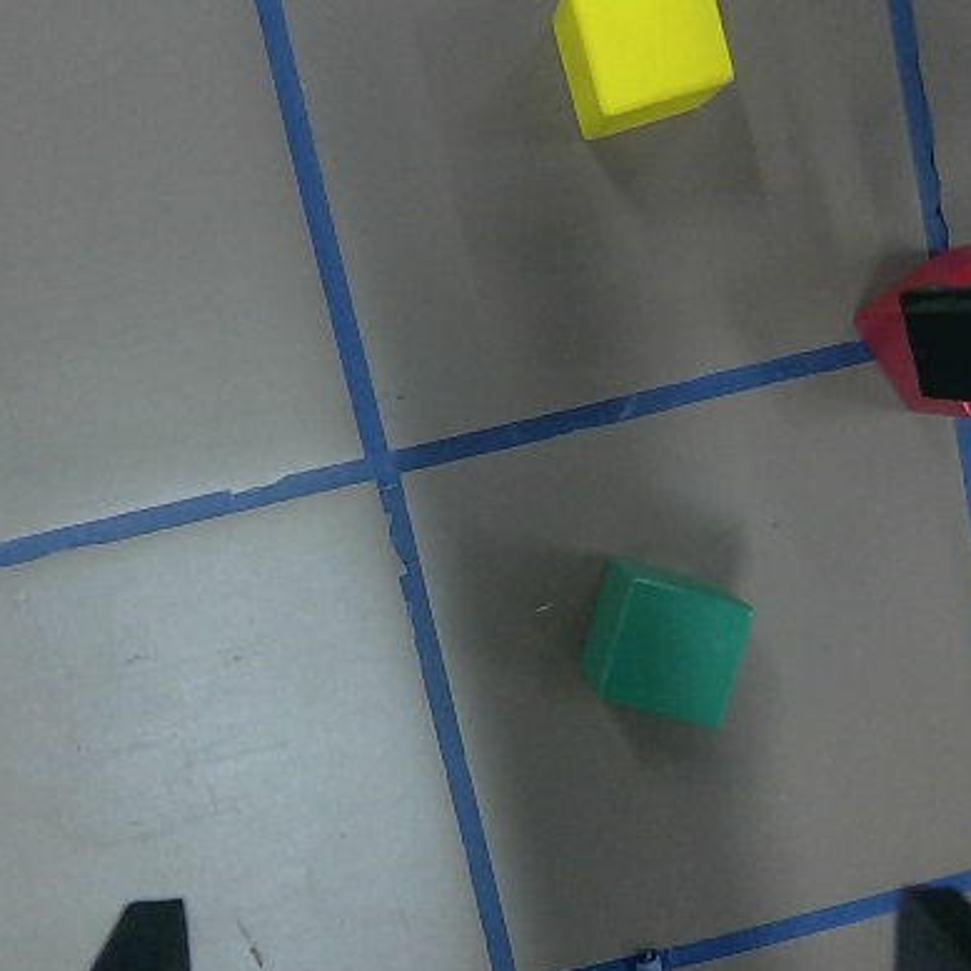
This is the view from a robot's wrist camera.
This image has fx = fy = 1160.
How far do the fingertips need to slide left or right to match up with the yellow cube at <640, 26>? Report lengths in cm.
About 5.5 cm to the right.

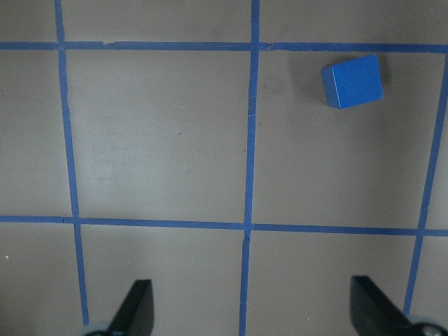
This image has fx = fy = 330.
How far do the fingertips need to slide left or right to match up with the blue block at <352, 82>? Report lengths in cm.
About 12.7 cm to the right.

